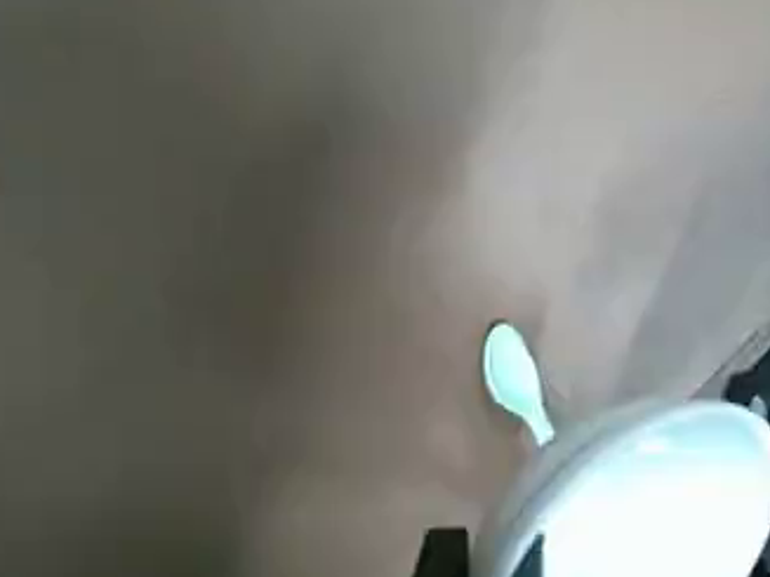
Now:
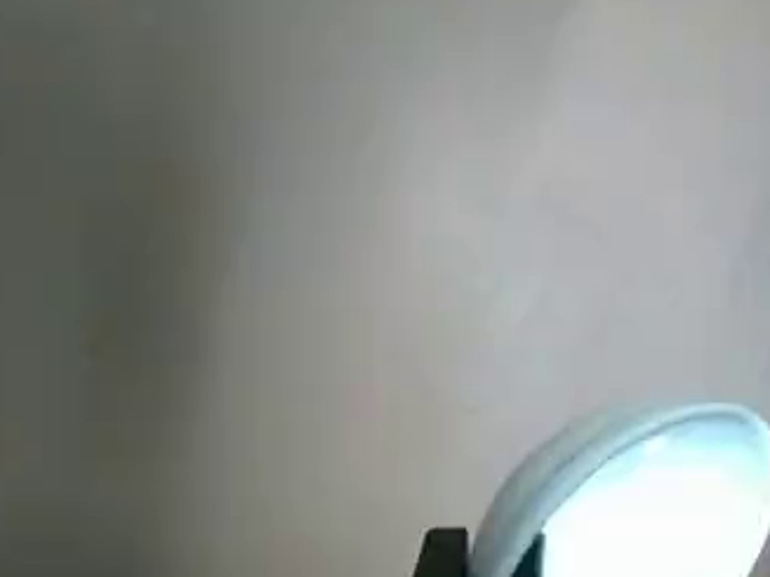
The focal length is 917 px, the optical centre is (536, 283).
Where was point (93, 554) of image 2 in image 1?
[191, 561]
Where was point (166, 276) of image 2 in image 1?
[261, 299]
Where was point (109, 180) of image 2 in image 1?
[212, 211]
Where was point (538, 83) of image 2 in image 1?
[598, 104]
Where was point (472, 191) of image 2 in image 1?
[537, 208]
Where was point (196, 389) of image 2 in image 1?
[286, 403]
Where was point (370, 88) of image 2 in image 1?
[447, 115]
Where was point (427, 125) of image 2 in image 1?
[497, 148]
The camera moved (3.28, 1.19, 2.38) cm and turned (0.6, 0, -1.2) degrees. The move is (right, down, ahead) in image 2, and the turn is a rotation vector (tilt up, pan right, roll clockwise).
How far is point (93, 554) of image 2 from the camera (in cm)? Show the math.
Match in image 1: (191, 561)
Lens distortion: small
With the camera's turn undone = (191, 561) rotated by (-0.6, 0, 1.2) degrees = (184, 564)
Disparity in x = 184 - 93 = 91 px
Pixels from centre = 184 - 536 = -352 px
Depth = (focal length * move right - pixels from centre * move ahead) / disparity = (917 * 3.28 - (-352) * 2.38) / 91 = (3007.76 - (-837.76)) / 91 = 3845.52 / 91 = 42.3 cm
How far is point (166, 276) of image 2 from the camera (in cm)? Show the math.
Match in image 1: (261, 299)
Lens distortion: small
With the camera's turn undone = (261, 299) rotated by (-0.6, 0, 1.2) degrees = (261, 303)
Disparity in x = 261 - 166 = 95 px
Pixels from centre = 261 - 536 = -275 px
Depth = (focal length * move right - pixels from centre * move ahead) / disparity = (917 * 3.28 - (-275) * 2.38) / 95 = (3007.76 - (-654.5)) / 95 = 3662.26 / 95 = 38.6 cm
